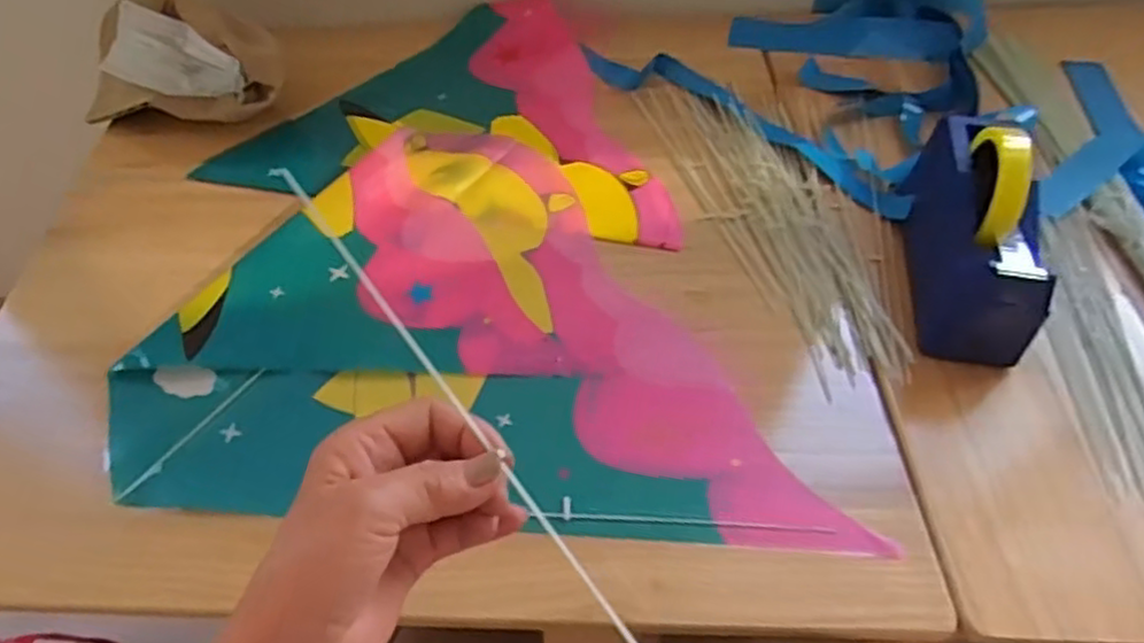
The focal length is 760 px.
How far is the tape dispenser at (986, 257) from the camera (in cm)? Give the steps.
Edge pixels: (958, 115), (994, 366)
Real size: about 20.8 cm
Apparent size = sqrt((994 - 958)^2 + (366 - 115)^2) = 254 px
Depth = focal length * real size / apparent size = 760 * 20.8 / 254 = 62.2 cm
